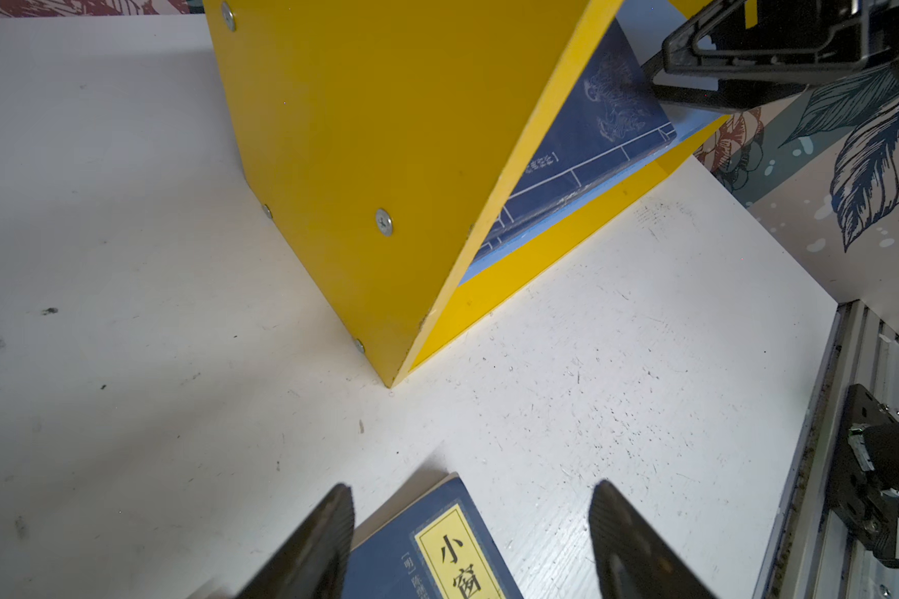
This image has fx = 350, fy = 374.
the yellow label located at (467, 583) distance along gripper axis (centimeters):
4.9
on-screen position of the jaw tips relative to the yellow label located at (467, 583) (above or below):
above
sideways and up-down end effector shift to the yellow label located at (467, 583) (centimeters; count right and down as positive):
0.0, 14.1
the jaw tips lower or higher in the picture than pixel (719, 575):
higher
